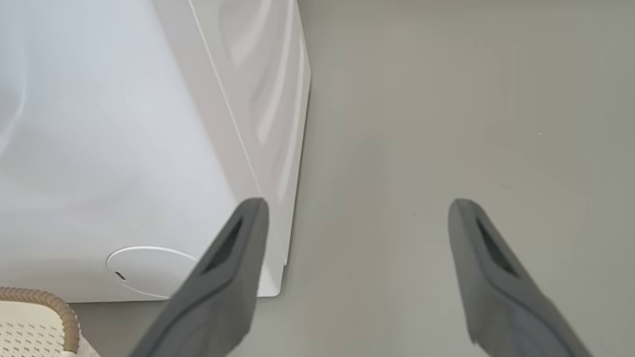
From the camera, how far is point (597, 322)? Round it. ~46 cm
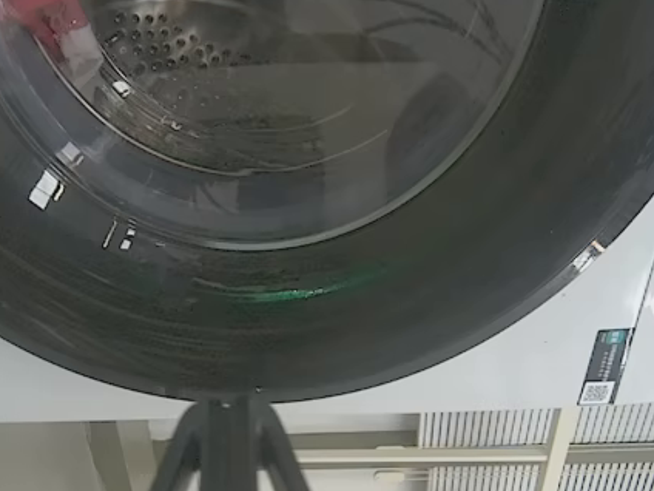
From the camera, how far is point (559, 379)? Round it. ~55 cm
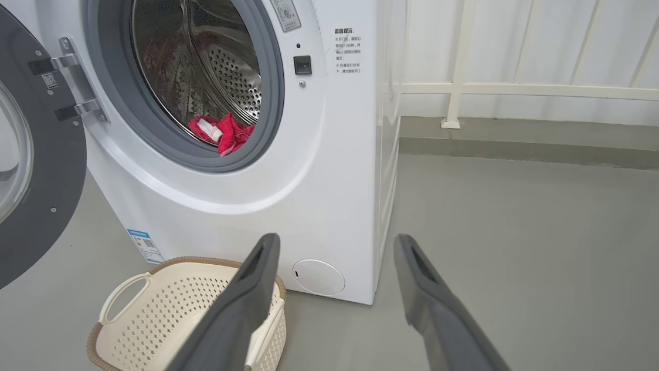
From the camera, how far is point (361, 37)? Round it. ~34 cm
